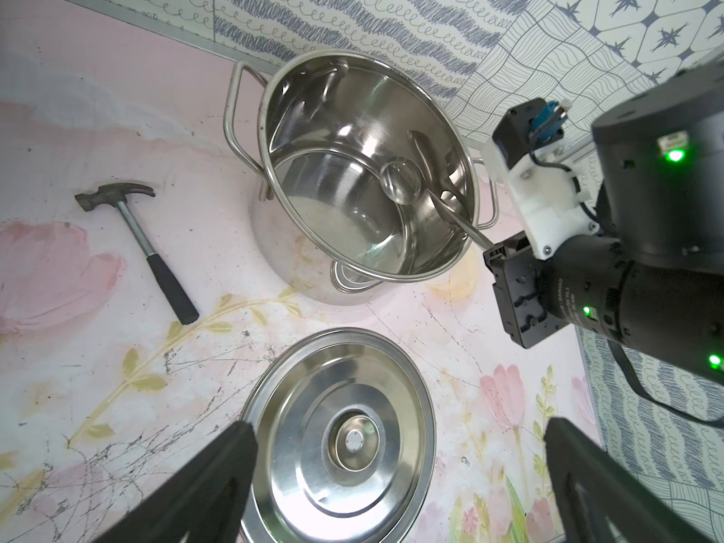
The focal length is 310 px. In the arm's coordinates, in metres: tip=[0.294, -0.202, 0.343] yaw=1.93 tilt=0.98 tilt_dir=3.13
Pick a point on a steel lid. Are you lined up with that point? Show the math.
Steel lid: at (337, 412)
Where the gripper would land if lowered straight down: (268, 415)
Error right in the picture ~ 0.078 m
Error up in the picture ~ 0.004 m
Picture right, in the arm's axes = (cos(yaw), sin(yaw)) = (cos(1.93), sin(1.93)) = (-0.352, 0.936)
Picture up, in the arm's axes = (-sin(yaw), cos(yaw)) = (-0.936, -0.352)
Move = error right * picture right + error up * picture up = 0.078 * (-0.352, 0.936) + 0.004 * (-0.936, -0.352) = (-0.031, 0.072) m
New position = tip + move = (0.294, -0.202) + (-0.031, 0.072) = (0.263, -0.130) m
Distance to move = sqrt((-0.031)**2 + 0.072**2) = 0.078 m
Lined up (within 0.02 m)? 0.078 >= 0.02, so no
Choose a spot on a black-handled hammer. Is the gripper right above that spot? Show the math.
Black-handled hammer: at (111, 193)
Where the gripper would land if lowered straight down: (268, 415)
Error right in the picture ~ -0.197 m
Error up in the picture ~ 0.210 m
Picture right, in the arm's axes = (cos(yaw), sin(yaw)) = (cos(1.93), sin(1.93)) = (-0.352, 0.936)
Picture up, in the arm's axes = (-sin(yaw), cos(yaw)) = (-0.936, -0.352)
Move = error right * picture right + error up * picture up = -0.197 * (-0.352, 0.936) + 0.210 * (-0.936, -0.352) = (-0.127, -0.258) m
New position = tip + move = (0.294, -0.202) + (-0.127, -0.258) = (0.167, -0.460) m
Distance to move = sqrt((-0.127)**2 + (-0.258)**2) = 0.288 m
Lined up (within 0.02 m)? 0.288 >= 0.02, so no
